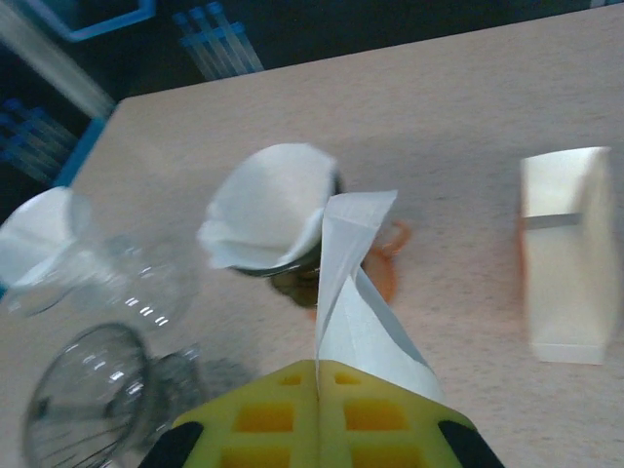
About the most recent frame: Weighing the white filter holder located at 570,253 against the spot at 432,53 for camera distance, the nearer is the white filter holder located at 570,253.
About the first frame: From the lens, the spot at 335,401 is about 2.7 inches away.
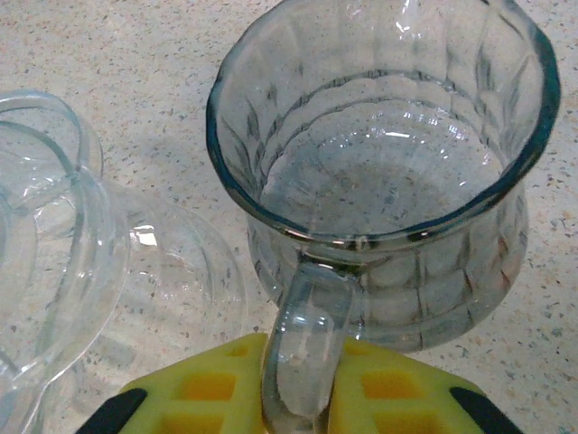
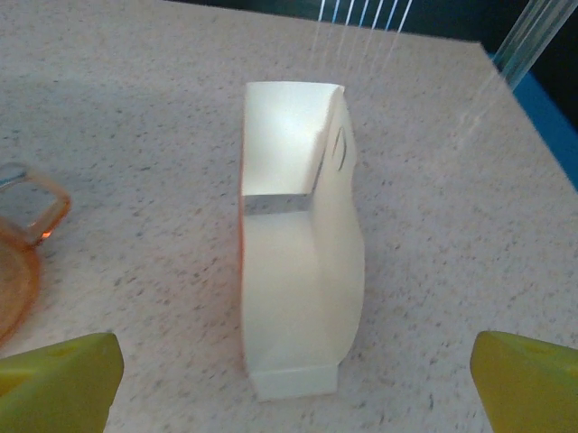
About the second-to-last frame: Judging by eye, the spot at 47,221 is 7.8 inches from the camera.
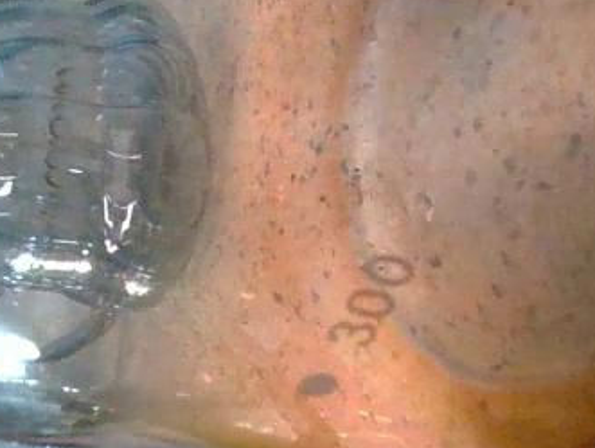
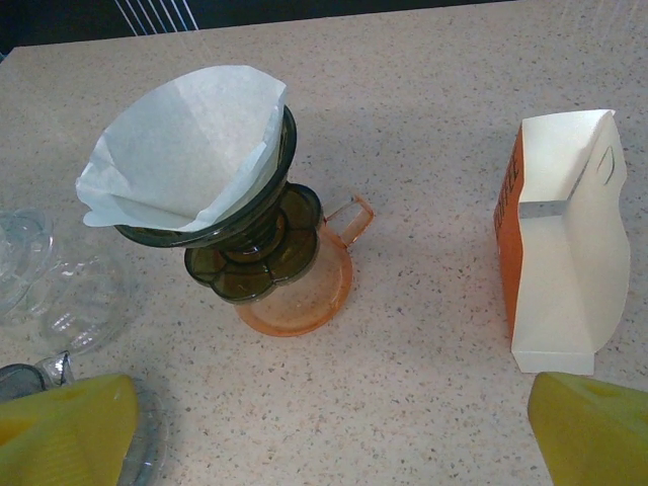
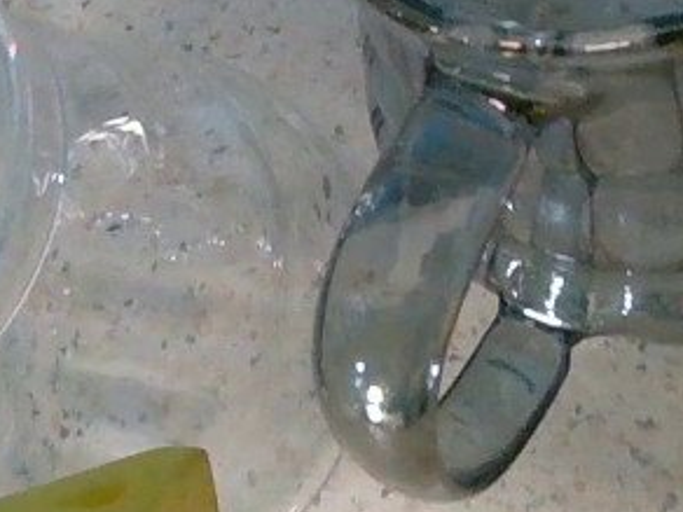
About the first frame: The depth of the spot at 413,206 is 17.1 inches.
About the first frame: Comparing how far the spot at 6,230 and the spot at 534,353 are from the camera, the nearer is the spot at 534,353.
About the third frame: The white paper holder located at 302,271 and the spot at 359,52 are 12.3 inches apart.
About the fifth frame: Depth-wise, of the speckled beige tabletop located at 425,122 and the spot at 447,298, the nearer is the spot at 447,298.
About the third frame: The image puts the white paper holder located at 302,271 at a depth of 9.6 inches.
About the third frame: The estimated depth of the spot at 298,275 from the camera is 9.5 inches.
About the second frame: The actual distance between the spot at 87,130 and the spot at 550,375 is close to 10.7 inches.
